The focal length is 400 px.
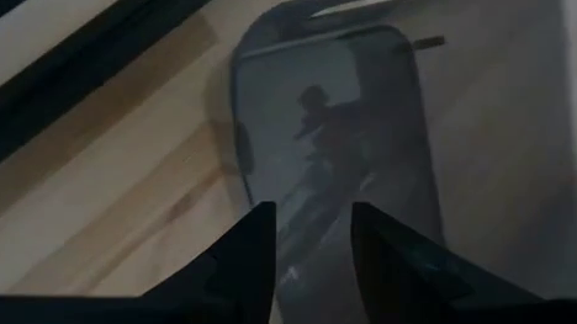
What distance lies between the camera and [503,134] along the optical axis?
259 millimetres

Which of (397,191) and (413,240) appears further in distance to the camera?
(397,191)

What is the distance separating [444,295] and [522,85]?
0.808 feet

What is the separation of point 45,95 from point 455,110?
0.702 ft

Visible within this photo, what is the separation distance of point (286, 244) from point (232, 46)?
10.3 centimetres

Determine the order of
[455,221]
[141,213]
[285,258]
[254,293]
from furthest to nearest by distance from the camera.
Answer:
[455,221] → [285,258] → [141,213] → [254,293]

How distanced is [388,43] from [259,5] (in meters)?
0.075

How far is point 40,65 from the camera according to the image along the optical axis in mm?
145

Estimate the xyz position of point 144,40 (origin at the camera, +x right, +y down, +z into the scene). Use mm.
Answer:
(-60, -51, 165)

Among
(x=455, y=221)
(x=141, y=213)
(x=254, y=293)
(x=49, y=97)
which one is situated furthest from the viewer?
(x=455, y=221)

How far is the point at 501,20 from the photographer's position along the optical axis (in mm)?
245

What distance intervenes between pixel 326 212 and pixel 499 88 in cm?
14.0

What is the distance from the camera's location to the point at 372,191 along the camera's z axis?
8.89 inches

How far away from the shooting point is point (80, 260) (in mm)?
172

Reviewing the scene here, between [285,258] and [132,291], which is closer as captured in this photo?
[132,291]

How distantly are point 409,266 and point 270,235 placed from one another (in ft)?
0.102

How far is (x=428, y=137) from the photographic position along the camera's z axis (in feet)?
0.772

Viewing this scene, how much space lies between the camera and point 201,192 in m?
0.188

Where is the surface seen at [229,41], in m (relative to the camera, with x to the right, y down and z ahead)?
(-0.027, -0.056, 0.183)

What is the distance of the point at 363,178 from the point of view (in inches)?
8.74

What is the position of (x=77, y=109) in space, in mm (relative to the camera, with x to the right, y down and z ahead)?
(-87, -22, 163)

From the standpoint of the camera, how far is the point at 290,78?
19.7 cm
